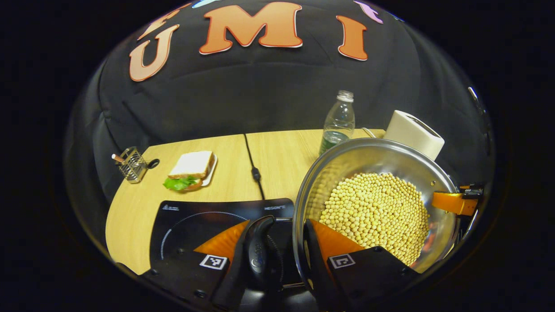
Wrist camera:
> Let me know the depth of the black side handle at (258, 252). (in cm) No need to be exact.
8 cm.
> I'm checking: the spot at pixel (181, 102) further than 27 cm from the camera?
Yes.
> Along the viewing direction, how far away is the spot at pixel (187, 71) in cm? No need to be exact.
28 cm.
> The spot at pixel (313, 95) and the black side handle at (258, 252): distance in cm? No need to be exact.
44 cm.
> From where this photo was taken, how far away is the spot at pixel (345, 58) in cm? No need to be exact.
30 cm.
